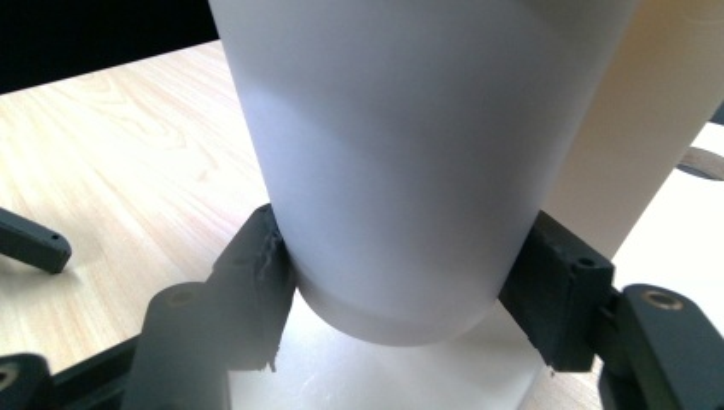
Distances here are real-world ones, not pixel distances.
Based on this photo, what's the distance between pixel (313, 368) and pixel (29, 364)? about 0.113 m
What is the depth value of the lowest white cup at pixel (402, 146)? about 0.049 m
Is it pixel (313, 368) or pixel (417, 298) that's farther from the camera? pixel (313, 368)
Distance of pixel (29, 364) from the lens? about 0.053 m
Please report the distance between the lens and pixel (706, 134). about 0.336 m
Say the depth of pixel (96, 304). about 0.190 m
Camera distance of pixel (460, 369)? about 0.152 m
